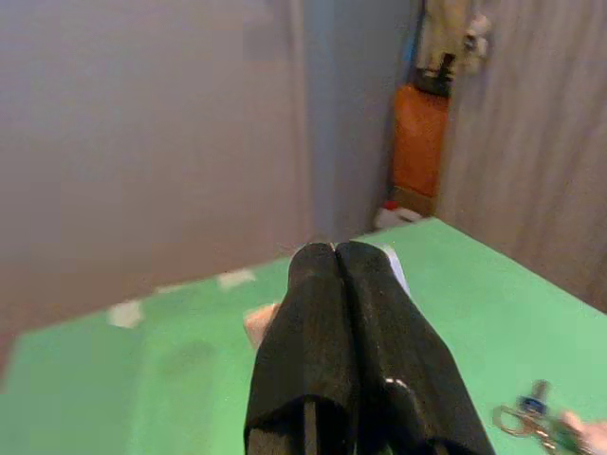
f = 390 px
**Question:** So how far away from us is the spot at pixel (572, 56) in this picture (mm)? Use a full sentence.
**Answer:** Relative to the camera, the spot at pixel (572, 56) sits at a depth of 694 mm.

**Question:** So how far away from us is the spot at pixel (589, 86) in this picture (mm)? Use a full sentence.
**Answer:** Relative to the camera, the spot at pixel (589, 86) sits at a depth of 690 mm.

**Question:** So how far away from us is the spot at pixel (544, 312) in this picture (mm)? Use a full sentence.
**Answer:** Relative to the camera, the spot at pixel (544, 312) sits at a depth of 448 mm.

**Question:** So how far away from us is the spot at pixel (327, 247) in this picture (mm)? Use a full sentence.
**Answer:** Relative to the camera, the spot at pixel (327, 247) sits at a depth of 94 mm.

